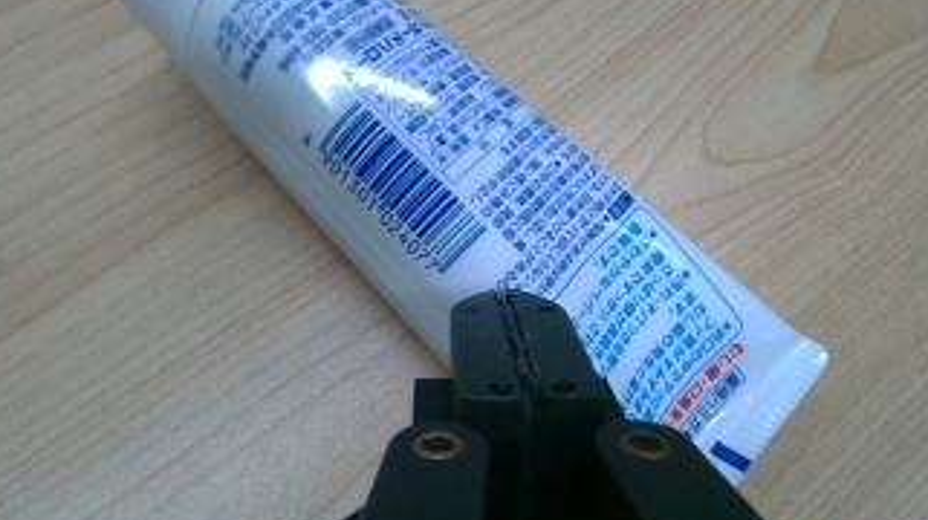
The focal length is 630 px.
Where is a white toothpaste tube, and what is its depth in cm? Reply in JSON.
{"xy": [469, 206], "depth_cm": 10.9}
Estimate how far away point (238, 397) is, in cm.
12.1
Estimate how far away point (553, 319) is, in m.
0.091
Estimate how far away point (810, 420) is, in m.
0.126
